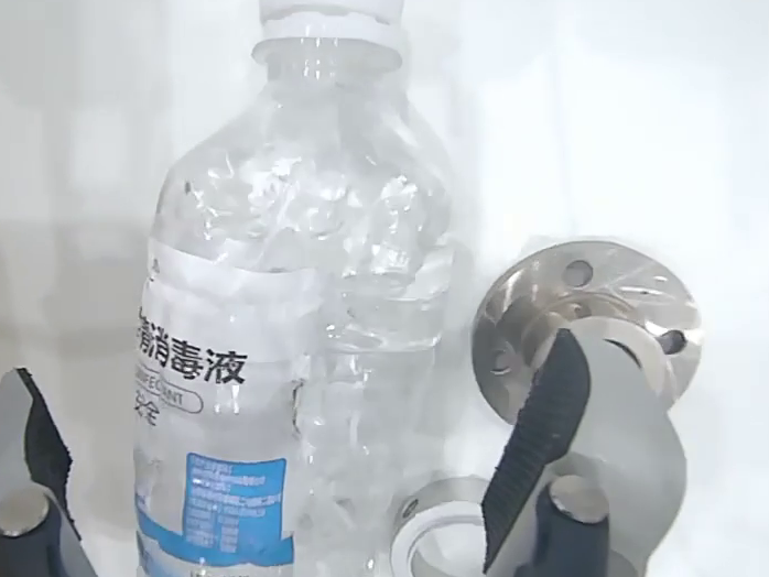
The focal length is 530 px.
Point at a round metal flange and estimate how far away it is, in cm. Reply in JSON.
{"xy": [604, 289], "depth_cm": 13.8}
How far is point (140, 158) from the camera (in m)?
0.161
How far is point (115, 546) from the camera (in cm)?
22.3
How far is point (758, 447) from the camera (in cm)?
14.2
